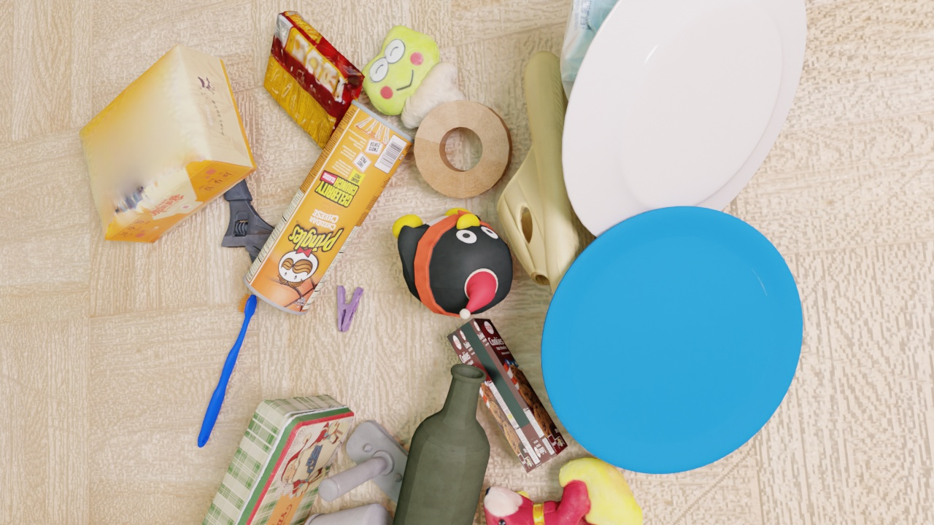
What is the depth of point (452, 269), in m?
0.567
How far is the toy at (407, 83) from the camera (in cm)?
68.8
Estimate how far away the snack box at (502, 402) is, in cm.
62.2
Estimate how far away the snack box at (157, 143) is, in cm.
74.9
